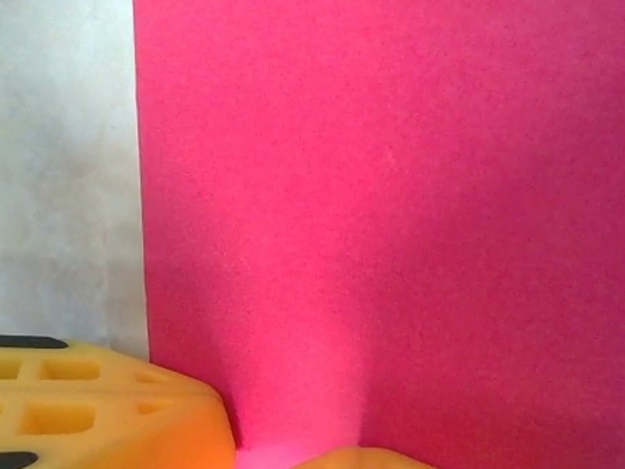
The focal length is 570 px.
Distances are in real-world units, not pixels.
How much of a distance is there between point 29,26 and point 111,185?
0.111 feet

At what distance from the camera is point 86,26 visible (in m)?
0.103

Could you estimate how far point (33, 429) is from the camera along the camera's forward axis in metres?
0.088

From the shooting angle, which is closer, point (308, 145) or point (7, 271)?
point (308, 145)

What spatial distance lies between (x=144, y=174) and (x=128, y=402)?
39mm

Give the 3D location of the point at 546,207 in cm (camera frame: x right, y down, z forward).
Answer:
(2.7, -0.3, 6.4)

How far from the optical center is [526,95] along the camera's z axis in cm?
6.3

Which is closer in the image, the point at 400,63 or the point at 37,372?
the point at 400,63

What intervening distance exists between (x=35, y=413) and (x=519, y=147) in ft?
0.266

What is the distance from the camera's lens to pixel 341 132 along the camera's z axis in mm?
78

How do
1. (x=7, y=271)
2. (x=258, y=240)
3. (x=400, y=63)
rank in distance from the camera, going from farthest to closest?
(x=7, y=271)
(x=258, y=240)
(x=400, y=63)

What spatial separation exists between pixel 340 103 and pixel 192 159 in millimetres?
31

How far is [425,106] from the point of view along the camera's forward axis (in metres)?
0.070

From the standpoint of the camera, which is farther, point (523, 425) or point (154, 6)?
point (154, 6)

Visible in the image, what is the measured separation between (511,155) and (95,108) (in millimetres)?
77

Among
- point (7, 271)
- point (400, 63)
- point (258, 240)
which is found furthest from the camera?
point (7, 271)

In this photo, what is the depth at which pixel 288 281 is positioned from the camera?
0.090 metres

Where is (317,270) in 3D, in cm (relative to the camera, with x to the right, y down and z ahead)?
(0.1, 0.5, 8.6)

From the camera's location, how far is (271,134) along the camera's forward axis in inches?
3.35

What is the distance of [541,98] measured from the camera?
0.203 feet

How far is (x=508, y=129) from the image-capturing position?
6.5cm

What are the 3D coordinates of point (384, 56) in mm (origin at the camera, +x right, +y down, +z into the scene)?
(9, -22, 72)
